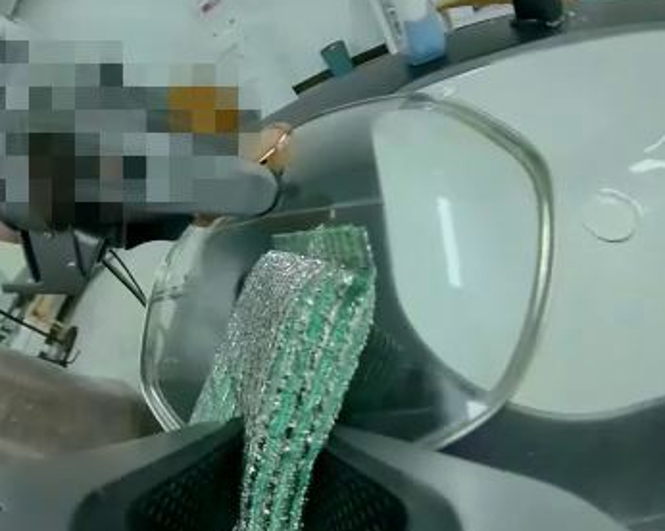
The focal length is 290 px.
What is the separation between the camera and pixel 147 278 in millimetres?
1936

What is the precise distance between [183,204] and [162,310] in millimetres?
160

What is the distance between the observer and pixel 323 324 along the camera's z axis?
0.238 feet

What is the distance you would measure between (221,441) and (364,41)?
2.905m

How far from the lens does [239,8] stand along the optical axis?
1828mm

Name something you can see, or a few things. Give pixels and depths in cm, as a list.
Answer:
- green scrubbing cloth (293,343): 7.3 cm

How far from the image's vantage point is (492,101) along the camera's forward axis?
224 millimetres

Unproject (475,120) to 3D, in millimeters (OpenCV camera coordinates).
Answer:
(105, -103, 193)

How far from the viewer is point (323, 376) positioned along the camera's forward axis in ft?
0.237

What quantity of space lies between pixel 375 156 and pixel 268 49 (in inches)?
106.48

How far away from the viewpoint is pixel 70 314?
232.3 centimetres

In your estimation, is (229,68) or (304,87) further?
(304,87)

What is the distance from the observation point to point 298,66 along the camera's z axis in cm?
235.7

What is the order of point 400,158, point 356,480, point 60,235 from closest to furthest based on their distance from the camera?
point 356,480
point 60,235
point 400,158

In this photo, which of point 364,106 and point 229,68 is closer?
point 364,106

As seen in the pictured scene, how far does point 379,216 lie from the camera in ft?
0.619

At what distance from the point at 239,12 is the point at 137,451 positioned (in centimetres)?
282.8

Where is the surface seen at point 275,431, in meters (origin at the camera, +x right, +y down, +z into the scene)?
(-0.014, 0.045, 0.070)
